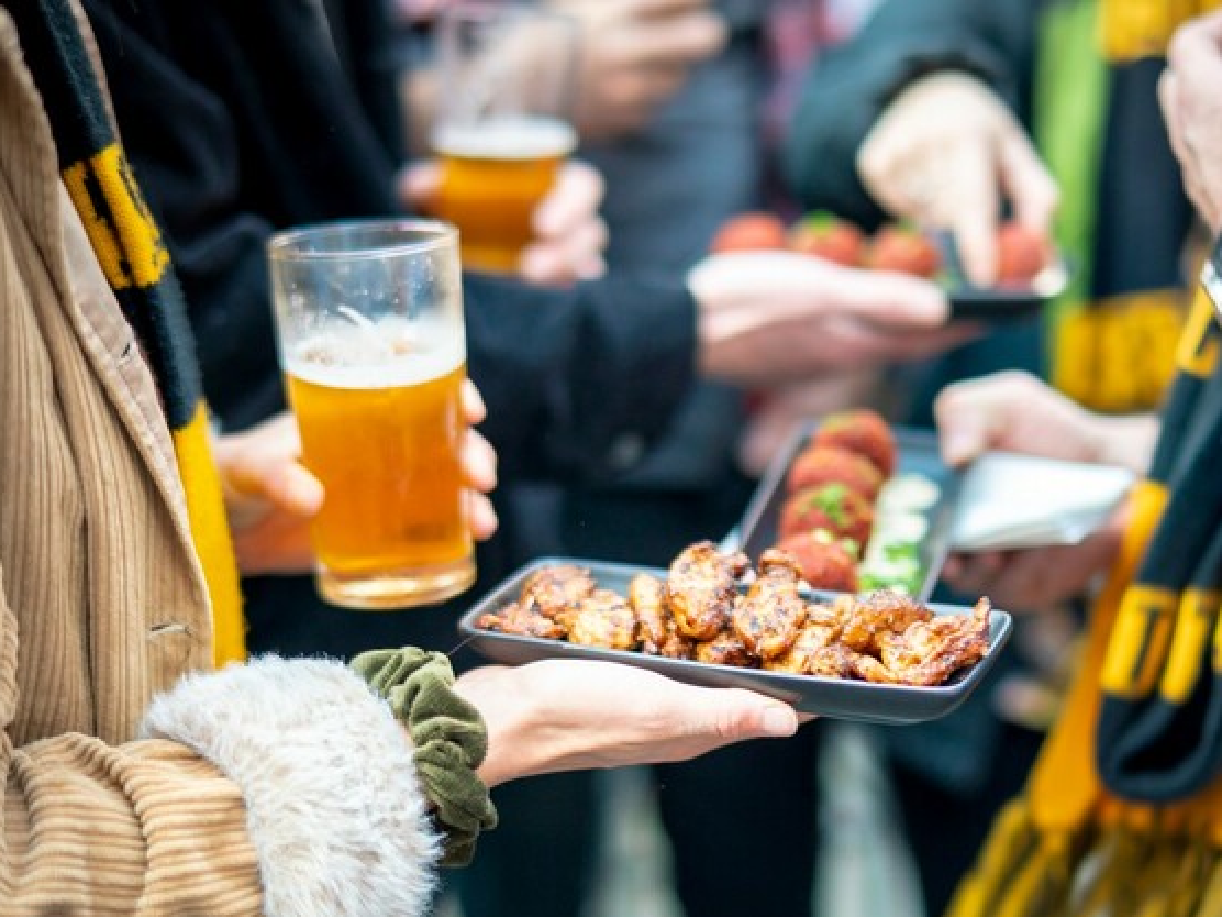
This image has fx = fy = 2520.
The nearer to the camera, of the green scrunchie and the yellow and black striped scarf at column 1161, row 720, is the green scrunchie.
In the comparison between the surface at column 979, row 443 and the black rectangular plate at column 737, row 678, the closer to the camera is the black rectangular plate at column 737, row 678.
The distance between the lens and the white fur cuff at column 317, row 821 is 0.929 m.
Measured from the camera, the surface at column 471, row 148 sits behind the clear drinking glass at column 379, row 405 by 0.389 m.
The distance of the white fur cuff at column 317, row 821 from the clear drinking glass at column 379, row 405 is about 0.198 m.
Seen from the camera, the surface at column 423, row 361 lies at a depth of 1.057 m.
Seen from the camera, the surface at column 781, row 656 lies at a depth of 1.032 m.
The black rectangular plate at column 737, row 678 and the surface at column 423, row 361 sit about 0.192 m from each other.
